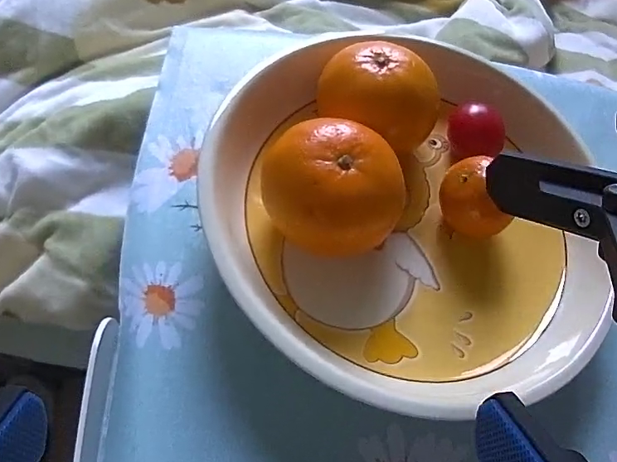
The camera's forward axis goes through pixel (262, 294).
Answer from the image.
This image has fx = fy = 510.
Query: Give three numbers, x, y, z, in inches: the position of the mandarin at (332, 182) relative to the camera, with axes x right, y up, z backward.
Result: (1.0, 0.9, -7.3)
